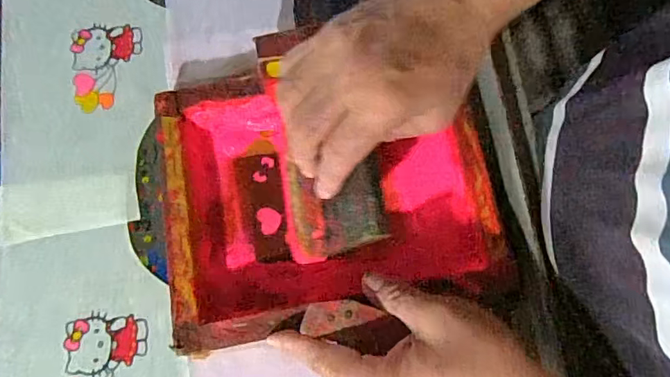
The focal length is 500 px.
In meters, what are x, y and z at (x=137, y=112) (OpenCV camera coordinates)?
(-0.170, -0.065, 0.428)

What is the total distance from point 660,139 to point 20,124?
0.474 metres

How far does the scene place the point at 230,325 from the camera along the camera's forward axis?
351 millimetres

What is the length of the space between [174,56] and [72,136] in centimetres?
11.1

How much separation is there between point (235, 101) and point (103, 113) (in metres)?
0.122

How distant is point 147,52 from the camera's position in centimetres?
44.4

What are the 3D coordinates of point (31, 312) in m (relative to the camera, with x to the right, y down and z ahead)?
(-0.239, 0.097, 0.388)

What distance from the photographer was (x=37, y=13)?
1.494 ft

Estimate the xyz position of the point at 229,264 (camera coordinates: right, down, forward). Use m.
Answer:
(-0.084, 0.060, 0.395)

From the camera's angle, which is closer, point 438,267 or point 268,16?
point 438,267

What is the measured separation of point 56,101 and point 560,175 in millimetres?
418

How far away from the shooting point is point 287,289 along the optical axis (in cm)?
39.4

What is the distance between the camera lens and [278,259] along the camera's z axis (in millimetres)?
404

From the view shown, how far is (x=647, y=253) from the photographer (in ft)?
0.922

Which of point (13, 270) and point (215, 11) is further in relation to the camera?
point (215, 11)

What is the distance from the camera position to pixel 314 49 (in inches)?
12.36

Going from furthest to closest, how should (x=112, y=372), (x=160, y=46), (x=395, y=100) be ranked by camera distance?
(x=160, y=46) → (x=112, y=372) → (x=395, y=100)

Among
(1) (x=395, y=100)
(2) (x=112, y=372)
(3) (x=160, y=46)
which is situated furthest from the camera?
(3) (x=160, y=46)

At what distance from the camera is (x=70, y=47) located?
0.444m

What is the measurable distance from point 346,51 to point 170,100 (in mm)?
167

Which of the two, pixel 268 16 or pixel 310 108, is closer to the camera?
pixel 310 108

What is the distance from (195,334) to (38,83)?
0.270 metres

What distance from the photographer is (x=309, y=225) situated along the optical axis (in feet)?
1.211
